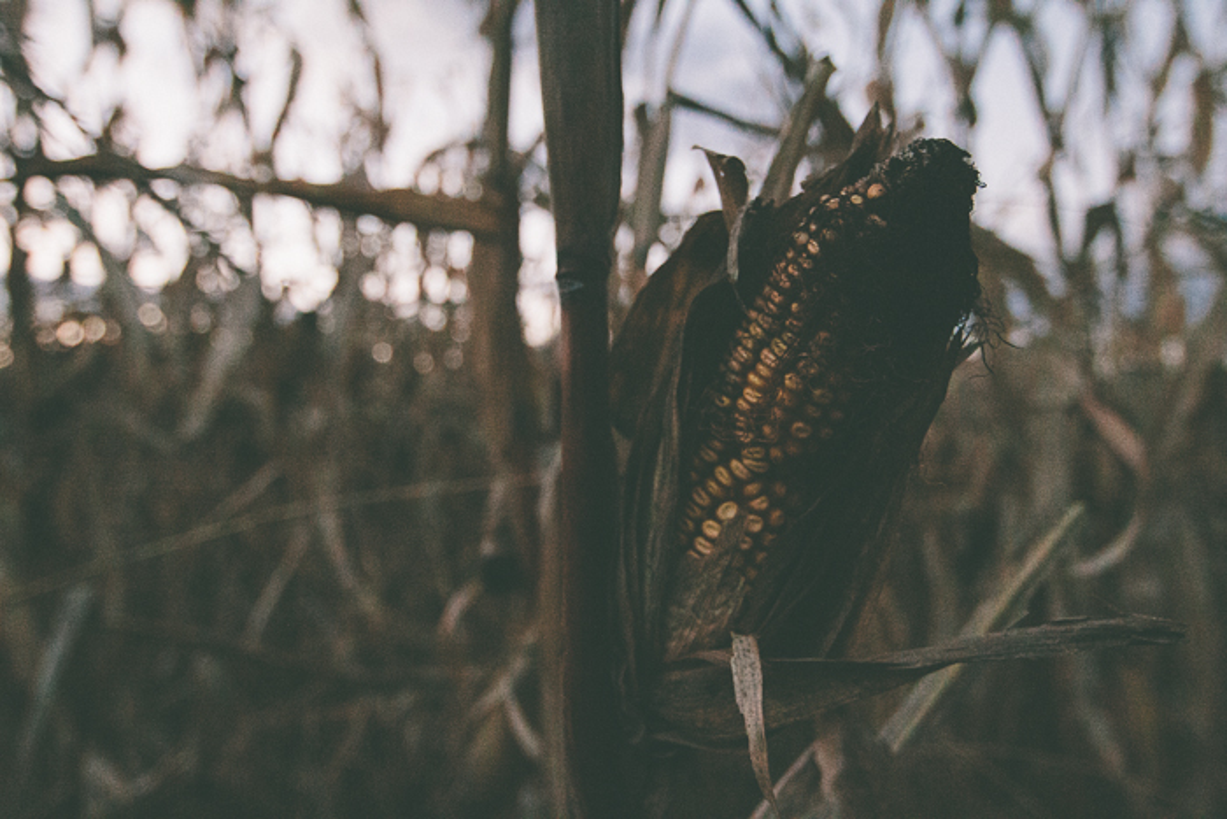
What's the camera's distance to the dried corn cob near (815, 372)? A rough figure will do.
Around 25 centimeters.
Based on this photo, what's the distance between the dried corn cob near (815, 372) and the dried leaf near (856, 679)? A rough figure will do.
Around 11 centimeters.
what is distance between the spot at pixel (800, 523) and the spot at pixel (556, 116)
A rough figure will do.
Around 16 centimeters.
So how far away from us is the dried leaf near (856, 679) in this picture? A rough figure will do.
Around 26 centimeters.
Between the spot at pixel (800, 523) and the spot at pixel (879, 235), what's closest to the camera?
The spot at pixel (879, 235).
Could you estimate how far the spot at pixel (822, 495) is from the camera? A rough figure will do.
Around 26 centimeters.
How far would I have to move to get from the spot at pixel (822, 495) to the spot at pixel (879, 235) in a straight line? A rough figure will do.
Around 9 centimeters.
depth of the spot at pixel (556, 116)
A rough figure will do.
Around 23 centimeters.
